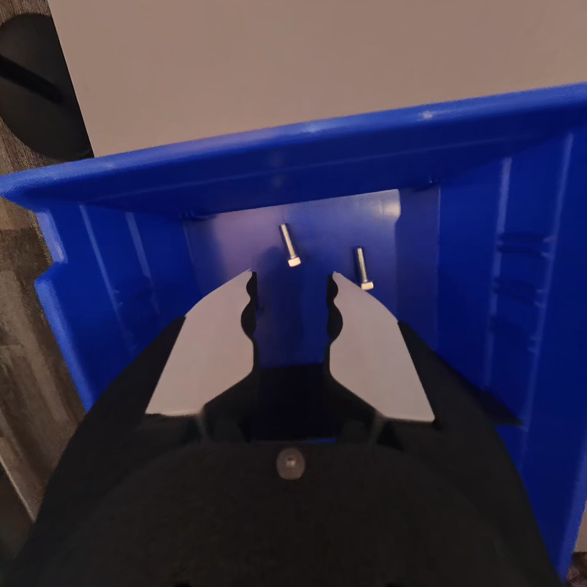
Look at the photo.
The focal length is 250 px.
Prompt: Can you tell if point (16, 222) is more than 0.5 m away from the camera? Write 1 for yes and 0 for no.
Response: 1

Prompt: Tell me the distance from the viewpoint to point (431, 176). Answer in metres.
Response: 0.147 m or so.

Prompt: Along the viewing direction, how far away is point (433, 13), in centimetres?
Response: Somewhere near 14.7 cm.

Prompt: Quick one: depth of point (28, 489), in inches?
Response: I'd estimate 53.1 in.

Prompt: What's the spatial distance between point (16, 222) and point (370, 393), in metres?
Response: roughly 1.432 m

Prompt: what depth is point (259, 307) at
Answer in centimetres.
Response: That's 19.8 cm.

